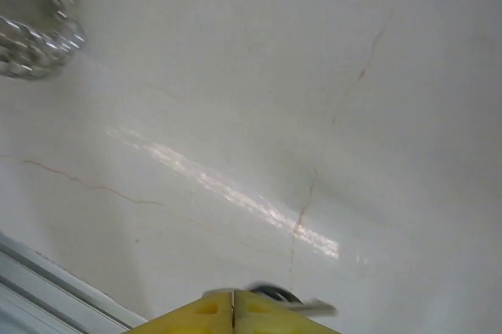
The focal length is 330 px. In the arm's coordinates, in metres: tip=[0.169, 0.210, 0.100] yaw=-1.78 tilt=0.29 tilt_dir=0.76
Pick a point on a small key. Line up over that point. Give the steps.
Small key: at (286, 297)
Going straight down, the gripper lands at: (273, 205)
Offset right in the picture ≈ 0.010 m
Offset up in the picture ≈ -0.055 m
Picture right, in the arm's axes = (cos(yaw), sin(yaw)) = (cos(-1.78), sin(-1.78)) = (-0.208, -0.978)
Picture up, in the arm's axes = (-sin(yaw), cos(yaw)) = (0.978, -0.208)
Move = offset right * picture right + offset up * picture up = 0.010 * (-0.208, -0.978) + (-0.055) * (0.978, -0.208) = (-0.056, 0.002) m
Target = tip + move = (0.169, 0.210) + (-0.056, 0.002) = (0.113, 0.212) m
Length of the move = sqrt((-0.056)^2 + 0.002^2) = 0.056 m
Lined up before the move (within 0.02 m)? 0.056 >= 0.02, so no
